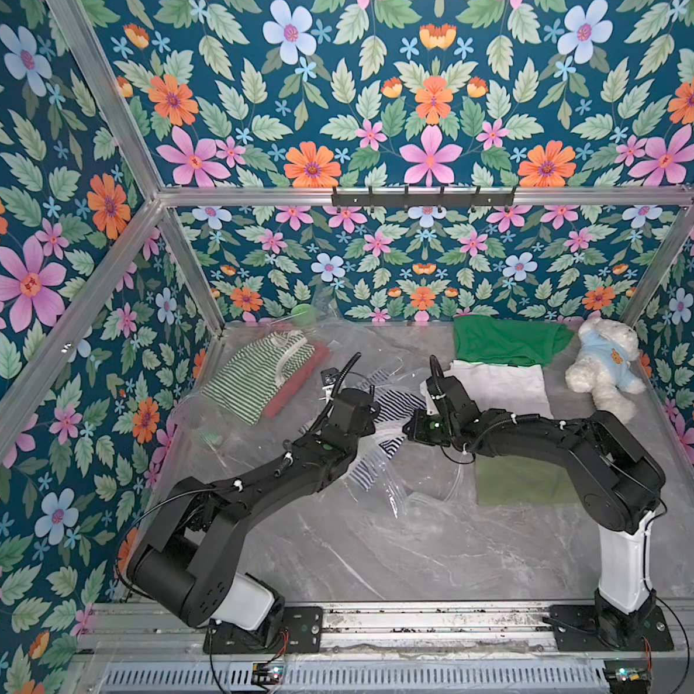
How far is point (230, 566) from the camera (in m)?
0.459
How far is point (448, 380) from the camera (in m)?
0.802
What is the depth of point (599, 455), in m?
0.582
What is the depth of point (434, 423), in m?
0.852
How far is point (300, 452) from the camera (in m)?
0.625
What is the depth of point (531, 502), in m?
0.889
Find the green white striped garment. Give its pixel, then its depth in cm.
(244, 385), 103.9 cm
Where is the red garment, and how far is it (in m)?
(302, 372), 1.062 m
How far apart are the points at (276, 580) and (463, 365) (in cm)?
64.5
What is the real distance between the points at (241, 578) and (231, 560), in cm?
14.3
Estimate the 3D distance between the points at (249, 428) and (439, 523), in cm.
47.7
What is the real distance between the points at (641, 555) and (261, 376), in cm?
84.8
